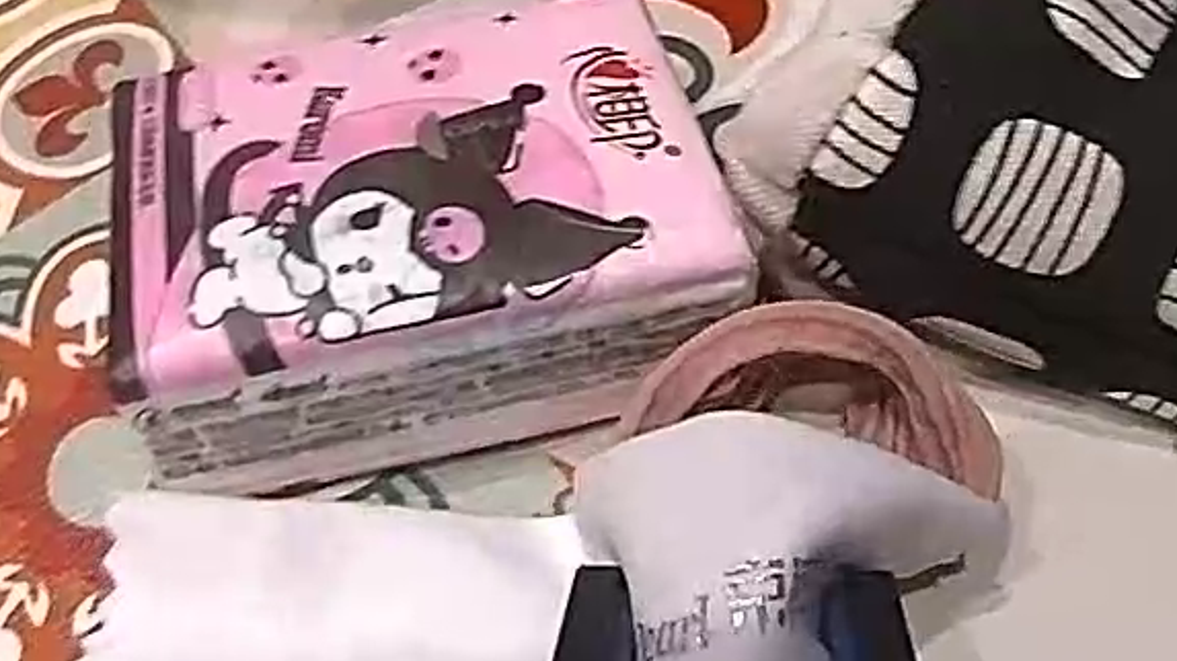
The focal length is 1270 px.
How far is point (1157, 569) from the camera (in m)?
0.14
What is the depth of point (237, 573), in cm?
12.6
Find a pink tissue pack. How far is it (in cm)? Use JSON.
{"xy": [420, 241], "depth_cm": 13.0}
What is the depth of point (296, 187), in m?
0.13
